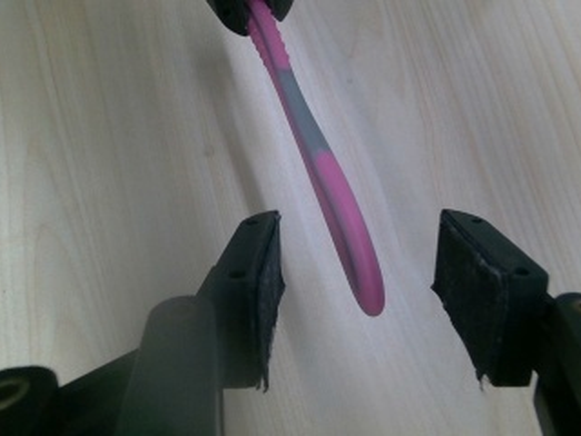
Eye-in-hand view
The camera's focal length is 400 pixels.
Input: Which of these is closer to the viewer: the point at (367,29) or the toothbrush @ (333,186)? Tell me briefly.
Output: The toothbrush @ (333,186) is in front.
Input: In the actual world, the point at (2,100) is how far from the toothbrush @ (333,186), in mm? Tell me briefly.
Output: I get 182 mm.
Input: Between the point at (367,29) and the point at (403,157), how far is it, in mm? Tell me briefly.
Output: Approximately 78 mm.
